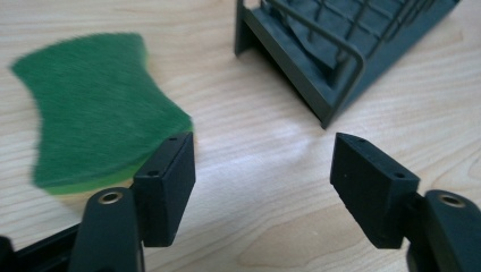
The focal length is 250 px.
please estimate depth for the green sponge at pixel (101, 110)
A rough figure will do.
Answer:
roughly 126 mm
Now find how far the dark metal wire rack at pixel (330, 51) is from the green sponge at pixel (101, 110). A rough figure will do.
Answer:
roughly 146 mm
